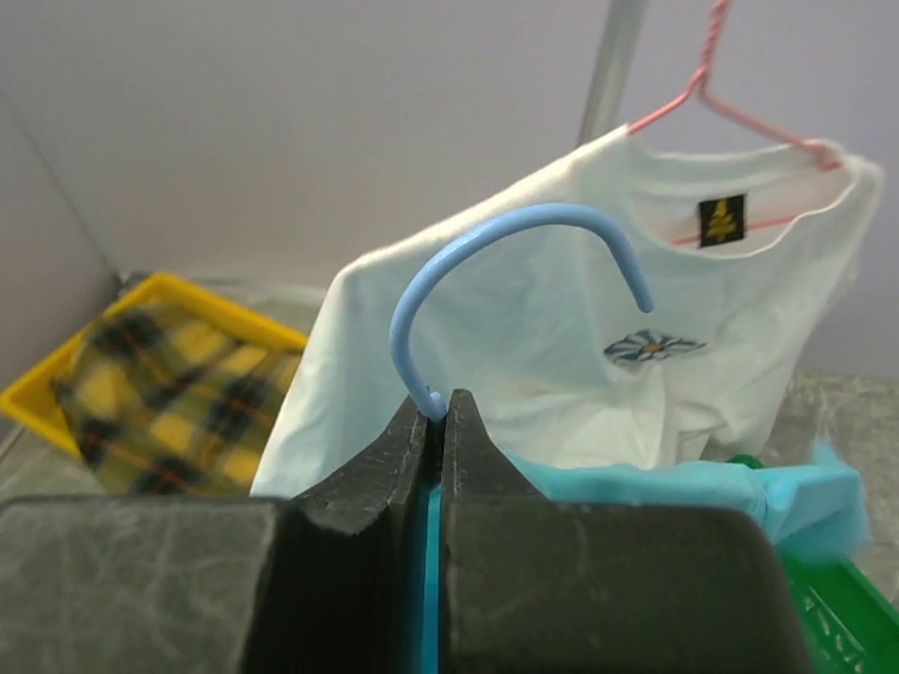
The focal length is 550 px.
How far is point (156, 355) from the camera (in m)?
0.683
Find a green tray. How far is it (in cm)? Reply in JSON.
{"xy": [850, 625], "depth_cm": 52.7}
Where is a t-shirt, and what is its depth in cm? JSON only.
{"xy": [582, 379], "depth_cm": 45.9}
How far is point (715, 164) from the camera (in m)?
0.345
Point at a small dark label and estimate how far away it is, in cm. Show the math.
Location: (722, 216)
Edge pixels: (721, 199), (723, 244)
Apparent size = √((723 − 721)² + (244 − 199)²) = 45 px
Actual size ≈ 3.1 cm
Depth = focal length × actual size / apparent size = 550 × 3.1 / 45 = 37.9 cm
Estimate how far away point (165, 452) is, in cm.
56.9
